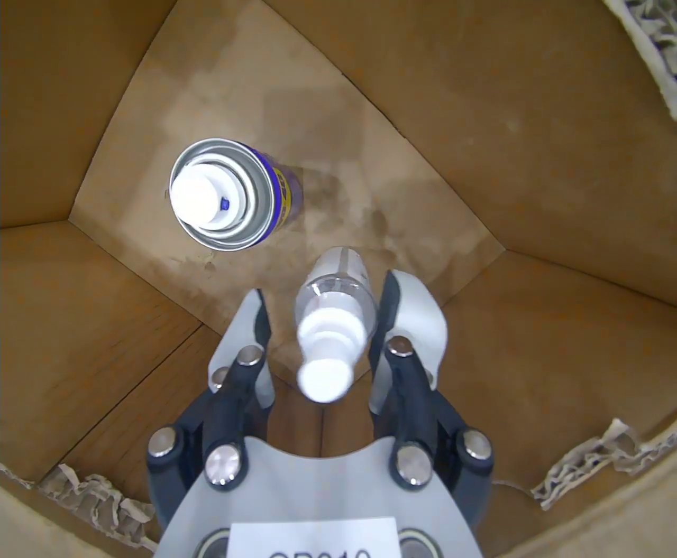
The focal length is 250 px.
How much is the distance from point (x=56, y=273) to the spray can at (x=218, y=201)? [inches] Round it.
Just about 7 inches.
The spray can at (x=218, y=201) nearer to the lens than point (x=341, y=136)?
Yes
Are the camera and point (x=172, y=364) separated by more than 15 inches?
No
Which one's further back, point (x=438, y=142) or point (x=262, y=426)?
Point (x=438, y=142) sits farther back.
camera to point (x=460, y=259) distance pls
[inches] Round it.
Its depth is about 8 inches.
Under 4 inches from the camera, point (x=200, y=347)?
No
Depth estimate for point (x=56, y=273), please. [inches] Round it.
Maybe 6 inches.
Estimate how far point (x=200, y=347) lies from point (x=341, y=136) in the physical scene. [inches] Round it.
About 7 inches.
